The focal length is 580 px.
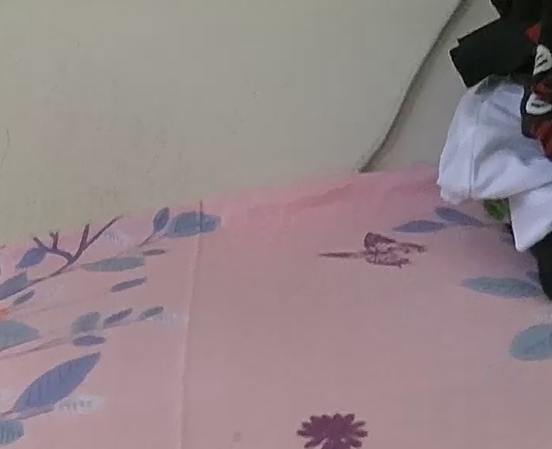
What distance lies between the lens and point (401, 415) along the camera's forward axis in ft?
0.672

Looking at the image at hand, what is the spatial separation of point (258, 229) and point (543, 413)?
0.914ft

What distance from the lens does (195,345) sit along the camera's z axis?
10.77 inches

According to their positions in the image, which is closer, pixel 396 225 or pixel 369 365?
pixel 369 365

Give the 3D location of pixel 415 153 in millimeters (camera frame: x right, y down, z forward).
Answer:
(116, -62, 481)

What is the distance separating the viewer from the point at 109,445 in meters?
0.204

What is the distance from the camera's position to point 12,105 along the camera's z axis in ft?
1.347

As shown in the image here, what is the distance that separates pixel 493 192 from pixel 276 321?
14.6 cm

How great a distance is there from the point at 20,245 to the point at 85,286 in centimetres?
11.3

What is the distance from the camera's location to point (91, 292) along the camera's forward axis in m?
0.356

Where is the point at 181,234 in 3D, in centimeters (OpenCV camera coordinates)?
(-7.3, 0.6, 44.5)

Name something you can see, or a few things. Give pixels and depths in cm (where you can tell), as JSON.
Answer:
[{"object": "cream wall", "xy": [94, 6], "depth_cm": 40.0}, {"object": "cable", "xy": [406, 100]}, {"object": "pink floral sheet", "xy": [335, 341], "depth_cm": 26.5}]

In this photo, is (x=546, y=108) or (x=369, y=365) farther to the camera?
(x=546, y=108)

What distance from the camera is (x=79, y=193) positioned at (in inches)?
17.49

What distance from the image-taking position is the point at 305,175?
18.67 inches

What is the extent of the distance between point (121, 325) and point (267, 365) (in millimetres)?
97

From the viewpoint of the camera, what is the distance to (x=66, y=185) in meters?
0.440

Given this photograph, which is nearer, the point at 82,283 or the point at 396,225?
the point at 82,283
